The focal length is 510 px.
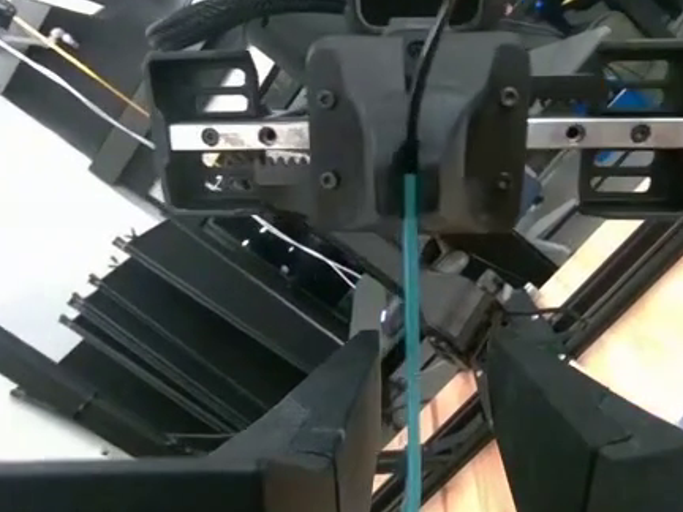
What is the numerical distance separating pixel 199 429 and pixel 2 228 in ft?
5.552

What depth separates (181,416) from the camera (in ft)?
9.745

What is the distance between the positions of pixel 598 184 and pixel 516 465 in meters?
0.127

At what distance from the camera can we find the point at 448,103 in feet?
0.414

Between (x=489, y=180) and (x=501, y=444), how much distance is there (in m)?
0.087

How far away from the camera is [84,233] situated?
3372 millimetres

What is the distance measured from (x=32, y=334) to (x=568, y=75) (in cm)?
343.0

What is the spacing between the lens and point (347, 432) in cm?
6.4

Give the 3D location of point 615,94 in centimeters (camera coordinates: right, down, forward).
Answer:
(9.1, -5.4, 16.3)

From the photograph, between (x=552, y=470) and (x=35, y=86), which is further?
(x=35, y=86)

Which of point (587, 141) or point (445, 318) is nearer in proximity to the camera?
point (587, 141)

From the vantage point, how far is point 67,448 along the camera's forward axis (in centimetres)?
288.3

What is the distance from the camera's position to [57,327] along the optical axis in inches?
121.61

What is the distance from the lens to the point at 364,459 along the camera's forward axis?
77 mm

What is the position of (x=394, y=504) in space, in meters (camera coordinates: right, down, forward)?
(0.069, 0.323, 0.656)

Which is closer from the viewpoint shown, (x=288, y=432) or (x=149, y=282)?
(x=288, y=432)

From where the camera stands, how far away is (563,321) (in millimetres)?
588
